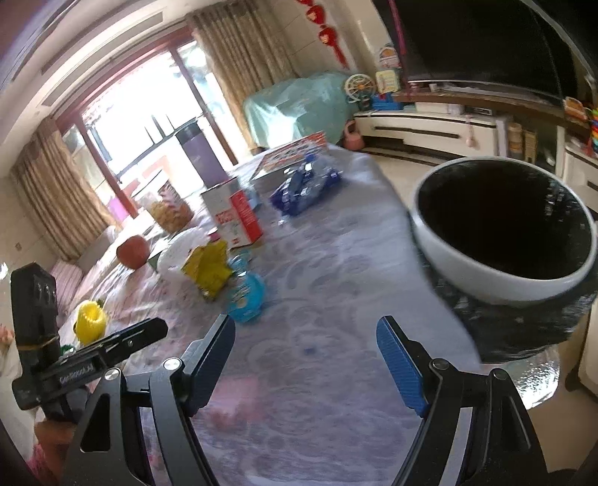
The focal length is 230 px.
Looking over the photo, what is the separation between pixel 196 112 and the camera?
2.691 m

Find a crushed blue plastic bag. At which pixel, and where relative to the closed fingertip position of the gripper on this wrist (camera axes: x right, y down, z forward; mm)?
[305,185], offset (0, -128, 154)

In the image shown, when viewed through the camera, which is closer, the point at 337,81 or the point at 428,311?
the point at 428,311

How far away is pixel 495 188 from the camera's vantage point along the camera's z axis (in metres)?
0.193

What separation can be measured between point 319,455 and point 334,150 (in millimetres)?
486

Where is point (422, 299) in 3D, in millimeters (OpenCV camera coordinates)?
(80, 28, 142)

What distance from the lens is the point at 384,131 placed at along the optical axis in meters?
1.375

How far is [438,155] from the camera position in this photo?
1124 mm

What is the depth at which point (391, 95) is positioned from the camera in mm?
1148

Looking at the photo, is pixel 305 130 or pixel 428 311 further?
pixel 305 130

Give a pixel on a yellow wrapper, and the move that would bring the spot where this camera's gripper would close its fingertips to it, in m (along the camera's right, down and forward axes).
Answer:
[209, 267], offset (-0.102, -0.026, 0.103)

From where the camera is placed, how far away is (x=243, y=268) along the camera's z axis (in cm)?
25.1

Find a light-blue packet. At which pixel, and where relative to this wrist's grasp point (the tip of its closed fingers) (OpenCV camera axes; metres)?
[247,297], offset (-0.051, -0.001, 0.068)

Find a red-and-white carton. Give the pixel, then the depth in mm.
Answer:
[236, 215], 263 mm

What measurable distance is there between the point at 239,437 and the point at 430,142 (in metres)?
1.514

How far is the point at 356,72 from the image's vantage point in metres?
1.402

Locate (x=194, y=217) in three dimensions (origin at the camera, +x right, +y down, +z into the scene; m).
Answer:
(-0.255, -0.093, 0.489)

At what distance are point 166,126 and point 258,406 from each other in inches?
148.09

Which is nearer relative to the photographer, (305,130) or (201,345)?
(201,345)

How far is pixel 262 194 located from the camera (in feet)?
1.322

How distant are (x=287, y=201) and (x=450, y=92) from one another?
128.1 cm

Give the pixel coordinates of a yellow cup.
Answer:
(90, 322)

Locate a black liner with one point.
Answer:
(501,228)
